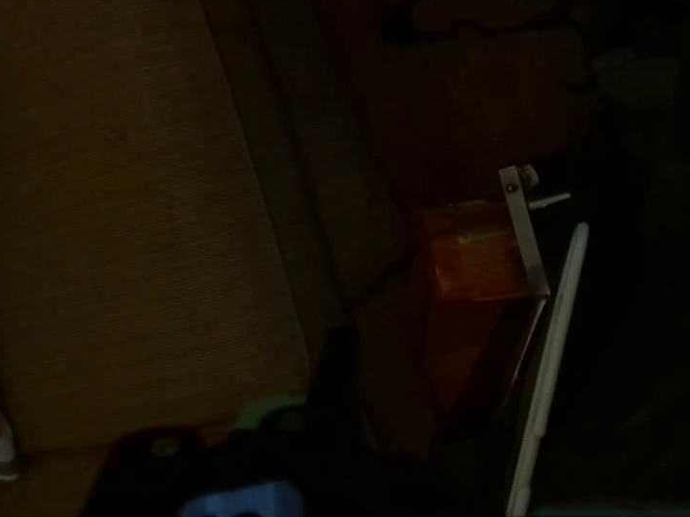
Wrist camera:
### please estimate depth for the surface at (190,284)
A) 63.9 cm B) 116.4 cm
A)

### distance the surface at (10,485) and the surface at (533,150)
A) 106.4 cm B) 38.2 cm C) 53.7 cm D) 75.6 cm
D)

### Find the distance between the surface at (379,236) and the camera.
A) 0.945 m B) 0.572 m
A)

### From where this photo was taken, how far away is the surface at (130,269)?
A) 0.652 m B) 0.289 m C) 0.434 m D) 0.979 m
A)

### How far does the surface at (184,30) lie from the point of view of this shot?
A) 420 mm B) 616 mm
B)

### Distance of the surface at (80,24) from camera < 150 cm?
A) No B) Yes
B)

